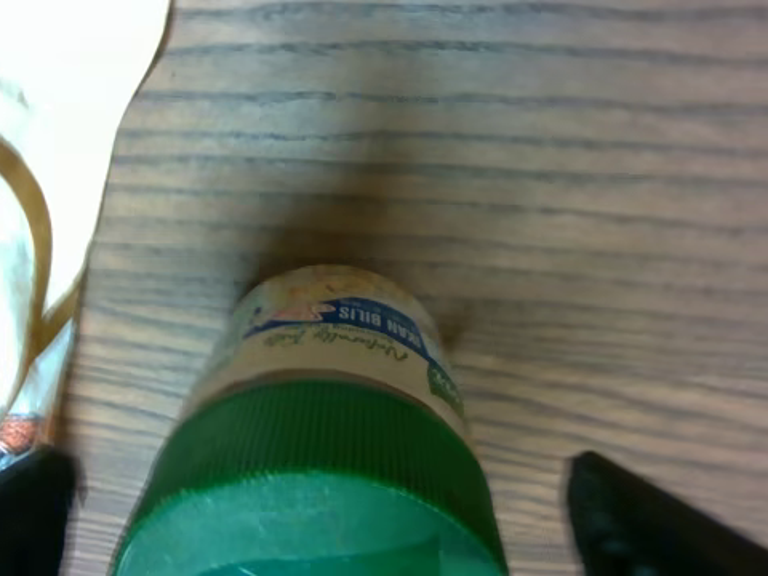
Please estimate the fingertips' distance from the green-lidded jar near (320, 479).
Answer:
About 1.8 cm
